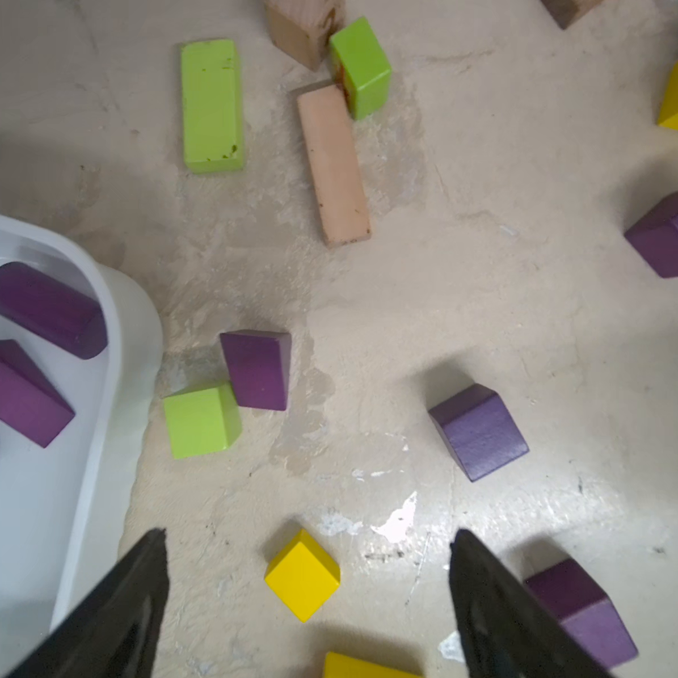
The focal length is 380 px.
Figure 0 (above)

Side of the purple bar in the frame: left.
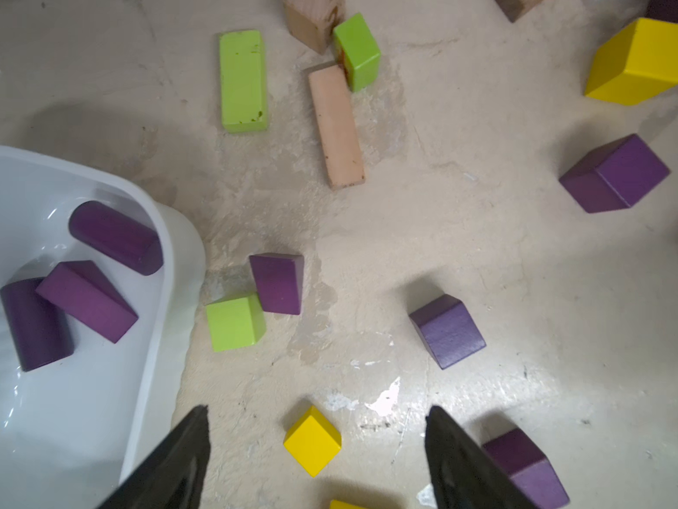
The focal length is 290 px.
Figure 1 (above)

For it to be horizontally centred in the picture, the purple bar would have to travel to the right.
